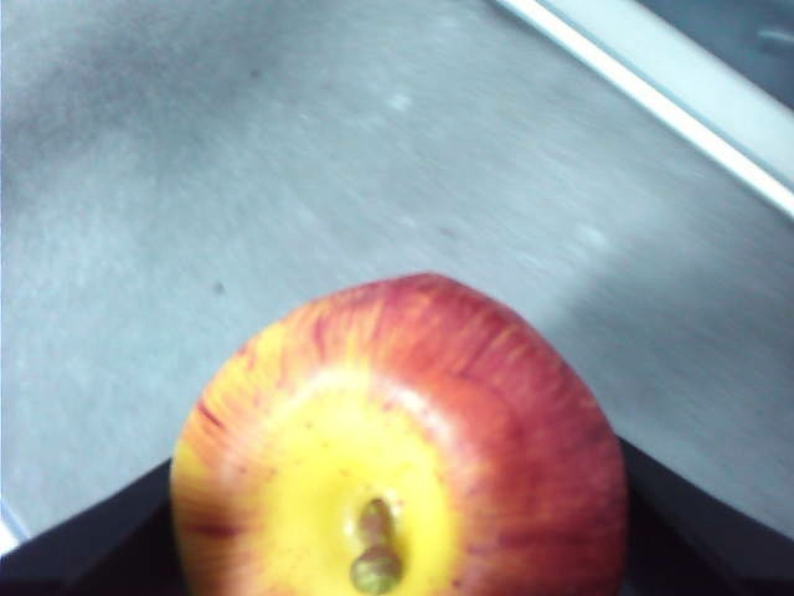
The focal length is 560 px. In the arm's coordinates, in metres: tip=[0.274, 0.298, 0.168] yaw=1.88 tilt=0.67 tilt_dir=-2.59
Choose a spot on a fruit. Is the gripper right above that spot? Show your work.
Fruit: pixel (405, 446)
Going straight down, the gripper lands at: (411, 430)
Offset right in the image ≈ 0.007 m
Offset up in the image ≈ -0.003 m
Image right, in the arm's axes = (cos(yaw), sin(yaw)) = (cos(1.88), sin(1.88)) = (-0.304, 0.953)
Image up, in the arm's axes = (-sin(yaw), cos(yaw)) = (-0.953, -0.304)
Move = offset right × image right + offset up × image up = 0.007 × (-0.304, 0.953) + (-0.003) × (-0.953, -0.304) = (0.001, 0.008) m
New position = tip + move = (0.274, 0.298) + (0.001, 0.008) = (0.275, 0.306) m
Distance to move = √(0.001² + 0.008²) = 0.008 m
Lined up (within 0.02 m)? 0.008 < 0.02, so yes
